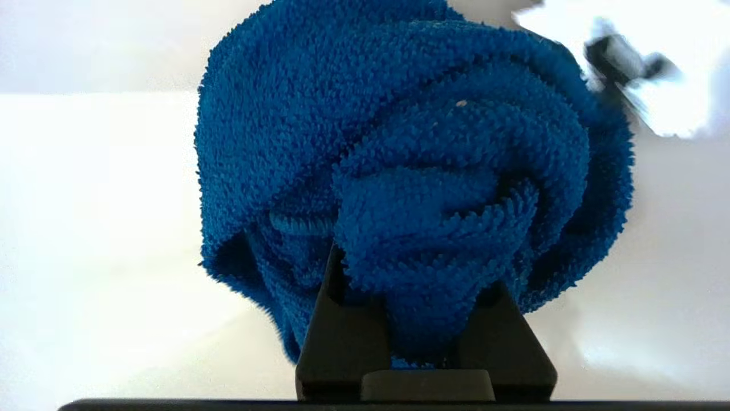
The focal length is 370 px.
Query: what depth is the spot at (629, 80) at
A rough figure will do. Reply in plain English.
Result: Roughly 11 cm.
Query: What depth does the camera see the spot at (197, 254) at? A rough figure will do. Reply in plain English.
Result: Roughly 18 cm from the viewpoint.
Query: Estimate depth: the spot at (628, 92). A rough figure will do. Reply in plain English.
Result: The spot at (628, 92) sits about 11 cm away.
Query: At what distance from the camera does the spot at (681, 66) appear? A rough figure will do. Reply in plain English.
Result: 11 cm, roughly.
